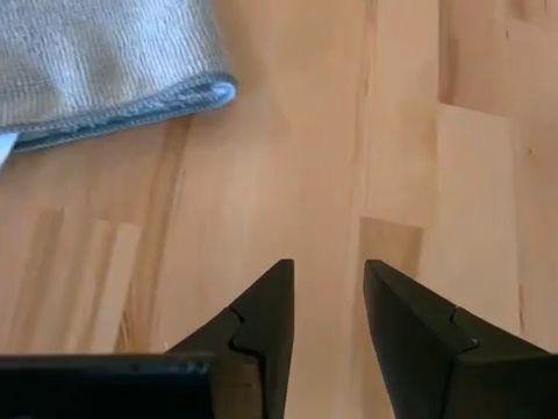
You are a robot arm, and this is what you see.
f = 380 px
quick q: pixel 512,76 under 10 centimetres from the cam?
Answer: No
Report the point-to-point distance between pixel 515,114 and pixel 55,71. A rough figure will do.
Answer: Approx. 23 centimetres
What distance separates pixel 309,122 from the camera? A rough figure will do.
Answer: Approx. 19 centimetres
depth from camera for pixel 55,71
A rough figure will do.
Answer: Approx. 17 centimetres
